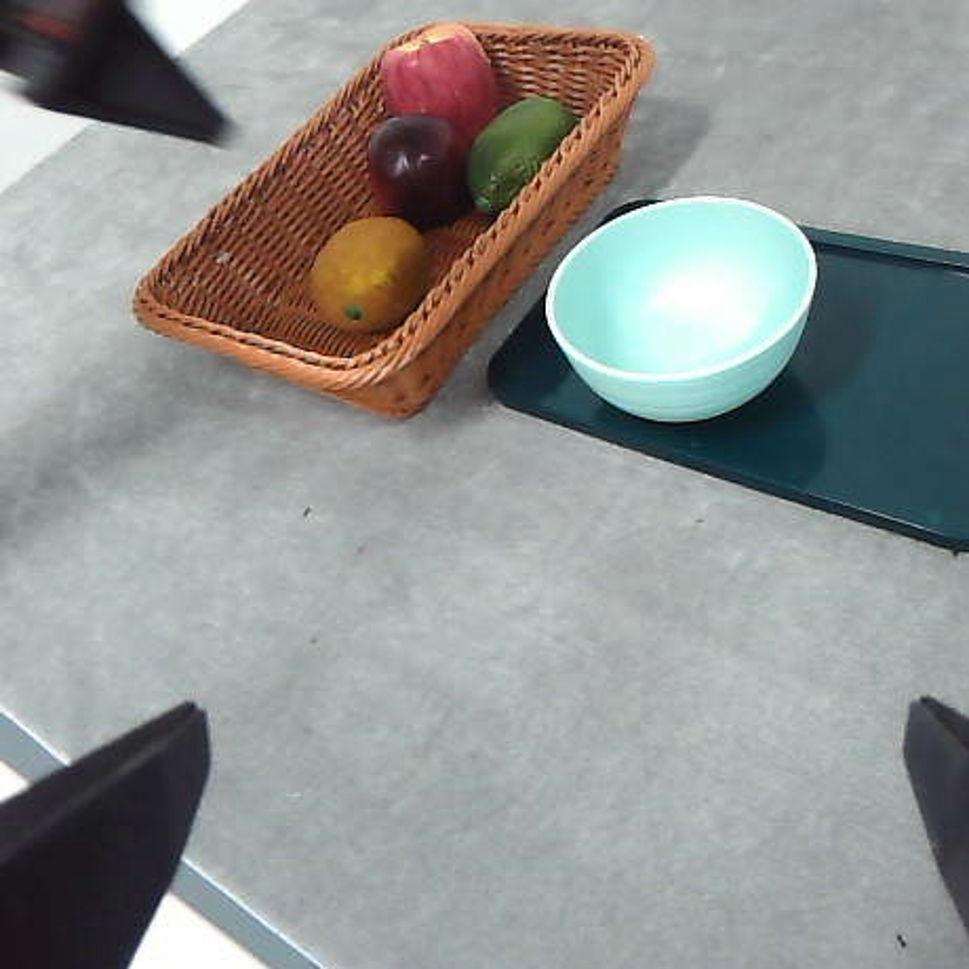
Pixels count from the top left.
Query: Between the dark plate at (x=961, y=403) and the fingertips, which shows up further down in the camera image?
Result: the fingertips
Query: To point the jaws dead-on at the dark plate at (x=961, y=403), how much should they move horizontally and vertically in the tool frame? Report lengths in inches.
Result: 6.9 right, then 1.5 down
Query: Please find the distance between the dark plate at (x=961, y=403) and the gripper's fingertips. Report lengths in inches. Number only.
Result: 13.7
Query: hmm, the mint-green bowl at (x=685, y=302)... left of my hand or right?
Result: right
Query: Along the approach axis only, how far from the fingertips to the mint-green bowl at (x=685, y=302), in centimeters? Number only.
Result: 37.2
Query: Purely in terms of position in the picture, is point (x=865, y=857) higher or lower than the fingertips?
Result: lower
